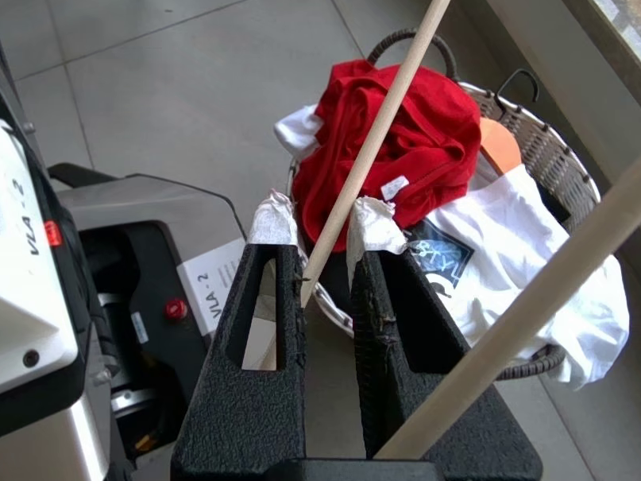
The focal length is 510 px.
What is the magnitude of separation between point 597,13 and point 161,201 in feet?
2.232

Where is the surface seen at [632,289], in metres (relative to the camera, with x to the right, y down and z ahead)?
(0.523, 0.083, 0.917)

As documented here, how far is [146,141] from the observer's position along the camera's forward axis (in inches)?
40.33

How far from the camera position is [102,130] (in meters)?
1.033

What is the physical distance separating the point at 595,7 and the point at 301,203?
0.539 m

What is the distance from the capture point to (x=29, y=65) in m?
1.089

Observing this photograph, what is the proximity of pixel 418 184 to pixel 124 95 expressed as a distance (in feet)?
2.519

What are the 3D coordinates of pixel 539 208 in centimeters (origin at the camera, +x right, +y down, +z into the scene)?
(24.1, -3.5, 59.4)

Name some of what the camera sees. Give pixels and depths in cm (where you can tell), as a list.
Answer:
- hanger (380, 119)
- garment (427, 143): 56.5 cm

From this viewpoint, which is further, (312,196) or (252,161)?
(252,161)

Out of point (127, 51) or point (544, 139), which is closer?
point (544, 139)

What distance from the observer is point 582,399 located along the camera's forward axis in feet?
2.832

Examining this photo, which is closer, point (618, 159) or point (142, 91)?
point (618, 159)

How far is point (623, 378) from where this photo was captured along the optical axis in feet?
2.862

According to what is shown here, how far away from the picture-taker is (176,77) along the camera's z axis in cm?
107.2

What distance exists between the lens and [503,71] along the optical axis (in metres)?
1.054

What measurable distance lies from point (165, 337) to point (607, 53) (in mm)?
746

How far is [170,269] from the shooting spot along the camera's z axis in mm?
677
